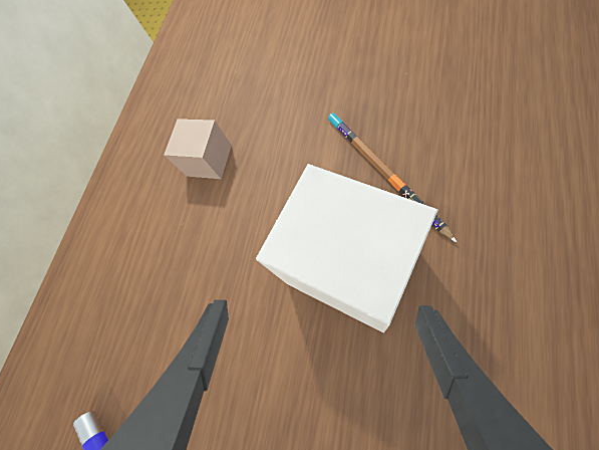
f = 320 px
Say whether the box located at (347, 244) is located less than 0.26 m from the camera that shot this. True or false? true
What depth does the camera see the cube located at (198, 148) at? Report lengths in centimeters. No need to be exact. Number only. 27
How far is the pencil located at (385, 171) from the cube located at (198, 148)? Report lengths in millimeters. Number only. 153
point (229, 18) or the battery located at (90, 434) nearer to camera battery located at (90, 434)
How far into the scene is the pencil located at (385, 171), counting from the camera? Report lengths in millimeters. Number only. 257
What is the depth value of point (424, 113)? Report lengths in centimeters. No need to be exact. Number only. 28
